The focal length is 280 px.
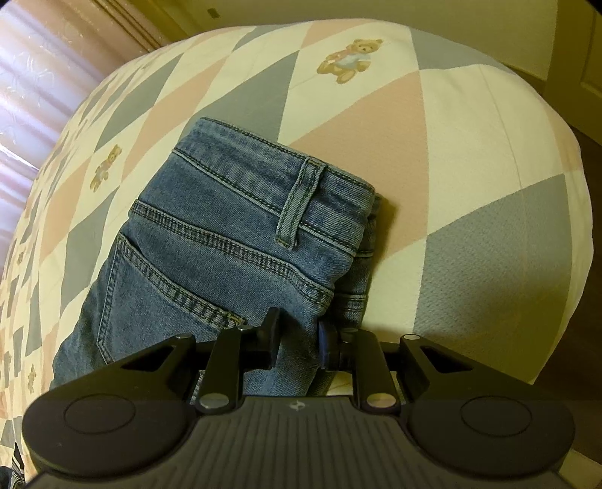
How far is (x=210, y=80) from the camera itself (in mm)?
296

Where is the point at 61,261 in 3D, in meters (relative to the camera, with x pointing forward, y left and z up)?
(0.333, 0.379, -0.007)

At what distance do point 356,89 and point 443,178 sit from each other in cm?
10.7

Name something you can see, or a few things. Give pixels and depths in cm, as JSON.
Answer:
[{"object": "bed", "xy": [470, 158], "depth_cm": 14.1}, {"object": "diamond-patchwork teddy bear sheet", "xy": [433, 124], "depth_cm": 15.7}, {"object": "jeans", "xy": [226, 241], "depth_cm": 15.7}]

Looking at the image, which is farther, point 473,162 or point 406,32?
point 406,32

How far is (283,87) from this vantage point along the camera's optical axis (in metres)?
0.229

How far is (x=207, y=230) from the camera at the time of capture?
0.531 ft

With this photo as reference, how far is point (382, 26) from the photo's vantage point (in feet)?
0.713

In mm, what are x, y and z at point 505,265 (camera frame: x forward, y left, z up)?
(119, -110, -4)

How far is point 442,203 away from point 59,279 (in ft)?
1.648

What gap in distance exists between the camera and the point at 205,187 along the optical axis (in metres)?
0.167

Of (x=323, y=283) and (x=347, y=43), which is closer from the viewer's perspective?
(x=323, y=283)

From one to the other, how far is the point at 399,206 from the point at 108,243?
1.014 feet

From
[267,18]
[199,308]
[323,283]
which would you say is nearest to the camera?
[323,283]

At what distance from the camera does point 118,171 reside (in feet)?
1.048

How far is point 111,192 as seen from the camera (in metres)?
0.312

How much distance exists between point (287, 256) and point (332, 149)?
91mm

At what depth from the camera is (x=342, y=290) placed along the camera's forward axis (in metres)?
0.142
